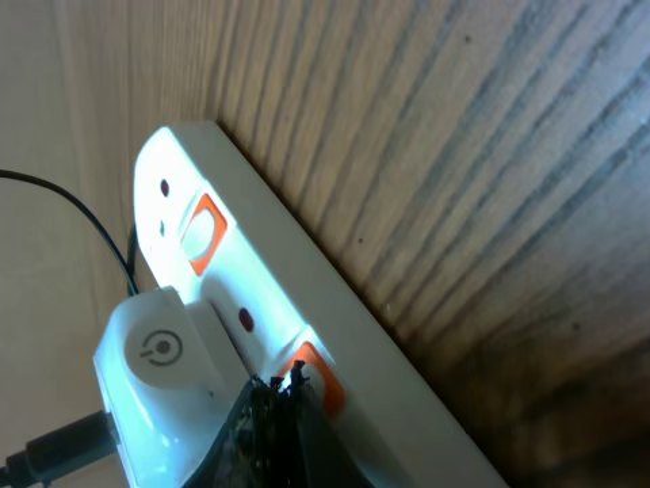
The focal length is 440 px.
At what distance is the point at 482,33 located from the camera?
7.2cm

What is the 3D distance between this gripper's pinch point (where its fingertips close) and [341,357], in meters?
0.016

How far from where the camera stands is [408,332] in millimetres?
104

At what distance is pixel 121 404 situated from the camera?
96mm

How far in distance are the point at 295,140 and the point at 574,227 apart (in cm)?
7.2

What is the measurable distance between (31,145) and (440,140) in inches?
16.85

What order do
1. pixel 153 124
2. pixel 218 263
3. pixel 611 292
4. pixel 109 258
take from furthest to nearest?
pixel 109 258 → pixel 153 124 → pixel 218 263 → pixel 611 292

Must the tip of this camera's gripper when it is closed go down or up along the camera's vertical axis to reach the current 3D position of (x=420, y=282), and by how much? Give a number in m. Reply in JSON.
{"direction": "up", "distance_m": 0.026}

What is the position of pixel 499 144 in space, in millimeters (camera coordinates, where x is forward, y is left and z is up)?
(75, -29, 17)

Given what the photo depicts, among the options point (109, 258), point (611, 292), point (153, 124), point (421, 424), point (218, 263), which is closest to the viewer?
point (611, 292)

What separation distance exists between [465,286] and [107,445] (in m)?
0.090

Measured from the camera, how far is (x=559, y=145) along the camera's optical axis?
2.68 inches

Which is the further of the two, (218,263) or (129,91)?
(129,91)

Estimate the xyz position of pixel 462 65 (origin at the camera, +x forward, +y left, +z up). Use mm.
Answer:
(76, -23, 30)

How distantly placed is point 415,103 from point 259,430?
0.065 metres

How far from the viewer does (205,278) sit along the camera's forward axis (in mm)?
126

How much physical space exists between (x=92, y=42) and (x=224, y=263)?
21.4 cm

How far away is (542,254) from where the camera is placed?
0.075 metres

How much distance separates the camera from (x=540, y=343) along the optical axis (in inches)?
3.10

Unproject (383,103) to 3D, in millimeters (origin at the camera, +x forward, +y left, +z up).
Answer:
(92, -12, 29)

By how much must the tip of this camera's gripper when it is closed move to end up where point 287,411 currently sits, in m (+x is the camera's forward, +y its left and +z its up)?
(-0.016, -0.001, 0.004)

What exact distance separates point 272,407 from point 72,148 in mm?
415

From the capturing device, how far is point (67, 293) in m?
0.559

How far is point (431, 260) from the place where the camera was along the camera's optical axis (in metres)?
0.093

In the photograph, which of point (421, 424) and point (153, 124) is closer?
point (421, 424)

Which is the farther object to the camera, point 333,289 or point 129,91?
point 129,91

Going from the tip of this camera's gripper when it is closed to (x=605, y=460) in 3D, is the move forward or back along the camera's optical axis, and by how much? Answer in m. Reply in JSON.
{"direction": "back", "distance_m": 0.019}
